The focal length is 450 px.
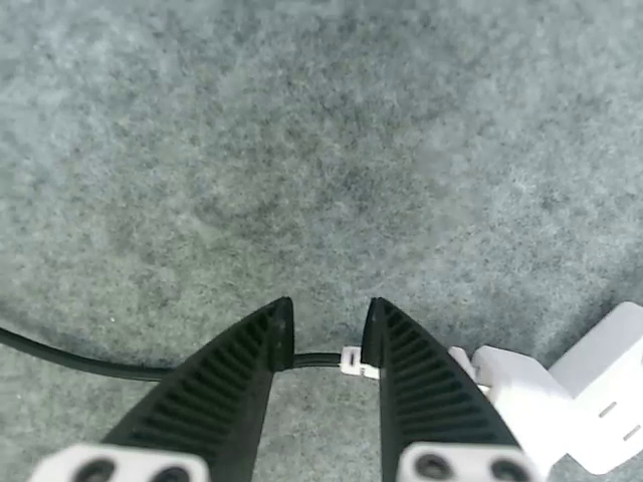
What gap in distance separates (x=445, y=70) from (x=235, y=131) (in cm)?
6.5

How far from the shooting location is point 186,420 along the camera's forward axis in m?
0.085

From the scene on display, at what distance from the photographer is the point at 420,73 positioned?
0.136 meters

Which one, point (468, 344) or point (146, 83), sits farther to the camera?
point (468, 344)

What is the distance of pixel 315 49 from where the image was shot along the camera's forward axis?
0.133 meters

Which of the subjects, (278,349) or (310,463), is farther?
(310,463)

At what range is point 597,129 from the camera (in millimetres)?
141

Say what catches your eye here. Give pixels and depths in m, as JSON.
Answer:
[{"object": "plug", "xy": [507, 386], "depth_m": 0.126}]

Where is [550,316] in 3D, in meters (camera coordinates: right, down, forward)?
(0.073, 0.025, 0.152)

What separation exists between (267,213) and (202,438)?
73mm

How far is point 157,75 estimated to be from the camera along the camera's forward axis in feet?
0.431

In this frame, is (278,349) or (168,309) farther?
(168,309)

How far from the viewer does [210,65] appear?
132 millimetres

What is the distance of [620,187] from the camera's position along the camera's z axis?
0.476ft

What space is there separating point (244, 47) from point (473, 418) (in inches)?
4.46

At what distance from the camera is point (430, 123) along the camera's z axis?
139 mm

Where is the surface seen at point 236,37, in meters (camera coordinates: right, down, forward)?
(-0.027, -0.059, 0.131)

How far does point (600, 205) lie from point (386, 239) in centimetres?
7.0
